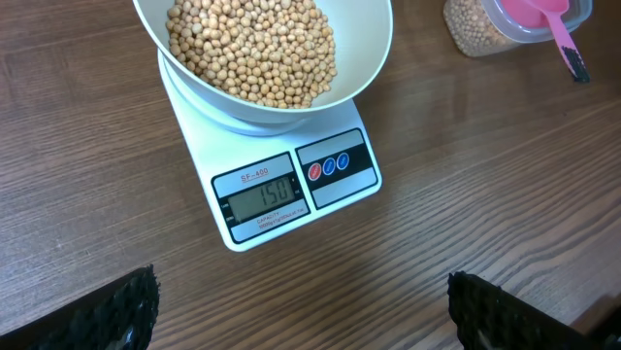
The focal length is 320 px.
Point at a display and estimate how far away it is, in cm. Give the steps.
Position in the image: (270, 194)
Edge pixels: (231, 210), (290, 187)
Size in pixels = sqrt((290 - 231)^2 + (210 - 187)^2) = 63 px
True size ≈ 5.1 cm
Distance from the camera = focal length * true size / size in pixels = 320 * 5.1 / 63 = 25.9 cm
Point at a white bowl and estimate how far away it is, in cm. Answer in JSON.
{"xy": [359, 17], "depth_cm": 24.9}
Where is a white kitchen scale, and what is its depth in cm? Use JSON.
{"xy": [285, 171], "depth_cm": 26.3}
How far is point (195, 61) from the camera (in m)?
0.219
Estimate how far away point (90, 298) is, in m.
0.070
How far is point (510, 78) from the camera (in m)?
0.406
